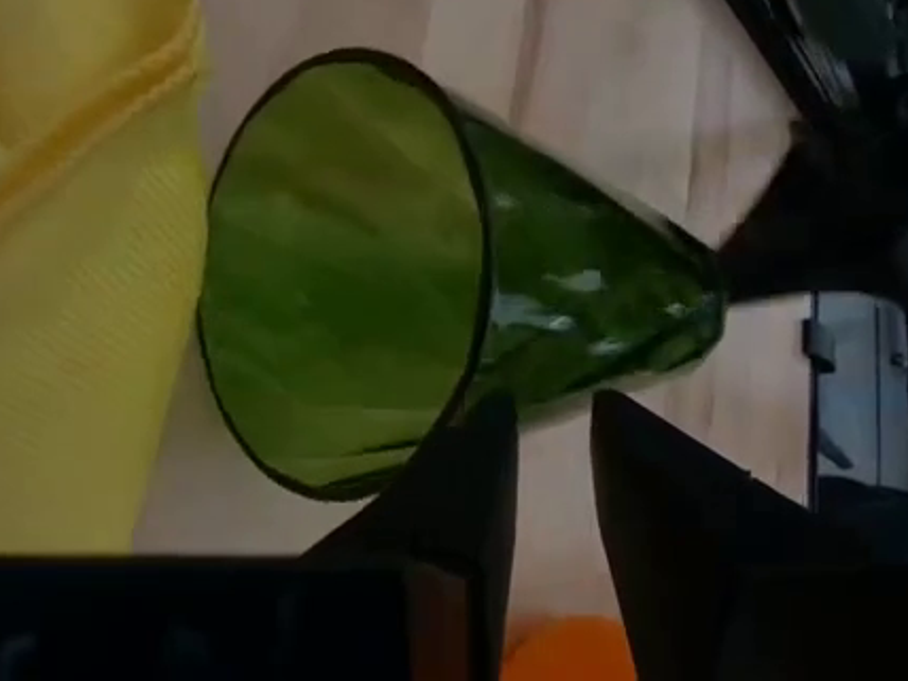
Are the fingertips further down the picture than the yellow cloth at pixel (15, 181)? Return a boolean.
true

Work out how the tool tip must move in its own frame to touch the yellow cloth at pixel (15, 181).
left: 84 mm, up: 38 mm and forward: 6 mm

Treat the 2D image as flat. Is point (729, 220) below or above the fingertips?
above

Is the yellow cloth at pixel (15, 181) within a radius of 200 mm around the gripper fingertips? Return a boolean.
true

